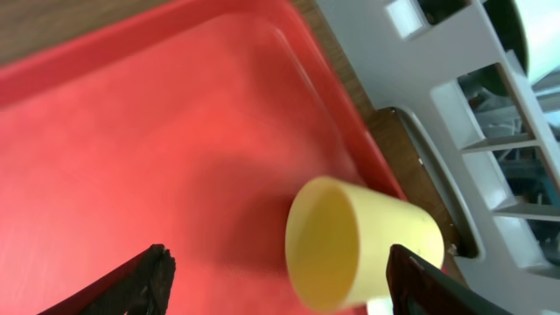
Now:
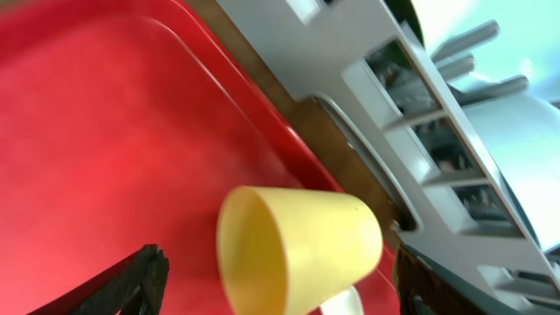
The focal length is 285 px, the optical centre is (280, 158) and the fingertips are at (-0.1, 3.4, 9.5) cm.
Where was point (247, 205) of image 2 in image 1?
[321, 195]
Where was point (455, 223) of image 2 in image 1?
[523, 258]
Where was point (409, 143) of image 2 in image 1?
[488, 168]
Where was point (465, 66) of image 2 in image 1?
[556, 102]
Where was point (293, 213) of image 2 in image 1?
[368, 209]
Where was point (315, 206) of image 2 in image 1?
[387, 209]
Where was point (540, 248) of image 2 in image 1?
out of view
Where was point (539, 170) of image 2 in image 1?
out of view
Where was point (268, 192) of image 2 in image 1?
[348, 186]
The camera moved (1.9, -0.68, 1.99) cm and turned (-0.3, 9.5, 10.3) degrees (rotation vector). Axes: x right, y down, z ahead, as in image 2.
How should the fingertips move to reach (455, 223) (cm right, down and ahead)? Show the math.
In image 1: (523, 258)
Lens distortion: small
With the camera's turn undone = (523, 258) rotated by (0.3, -9.5, -10.3) degrees = (462, 209)
Disparity in y = 209 − 223 = -14 px
Pixels from centre = 209 − 158 = 51 px
Depth = (focal length × move down − pixels from centre × move ahead) / disparity = (285 × (-0.68) − 51 × 1.99) / (-14) = (-193.8 − 101.49) / (-14) = -295.29 / (-14) = 21.1 cm
Right of the camera ≈ 13.1 cm
Down from the camera ≈ 4.9 cm
From the fingertips = (right, down, depth) − fingertips = (13.1, 4.9, 21.1) − (-0.1, 3.4, 9.5) = (13.2, 1.5, 11.6) cm
If I closed now, would that point be between the fingertips? no
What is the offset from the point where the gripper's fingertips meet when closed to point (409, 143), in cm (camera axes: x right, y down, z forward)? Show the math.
In image 1: (488, 168)
Lens distortion: small
With the camera's turn undone = (488, 168) rotated by (0.3, -9.5, -10.3) degrees = (422, 136)
Disparity in x = 422 − 409 = 13 px
Pixels from centre = 422 − 280 = 142 px
Depth = (focal length × move right − pixels from centre × move ahead) / disparity = (285 × 1.9 − 142 × 1.99) / 13 = (541.5 − 282.58) / 13 = 258.92 / 13 = 19.9 cm
Right of the camera = (x − centre x) × depth / focal length = (409 − 280) × 19.9 / 285 = 9.0 cm
Down from the camera = (y − centre y) × depth / focal length = (143 − 158) × 19.9 / 285 = -1.0 cm
From the fingertips = (right, down, depth) − fingertips = (9.0, -1.0, 19.9) − (-0.1, 3.4, 9.5) = (9.1, -4.4, 10.4) cm
If I closed now, would that point be between the fingertips? no
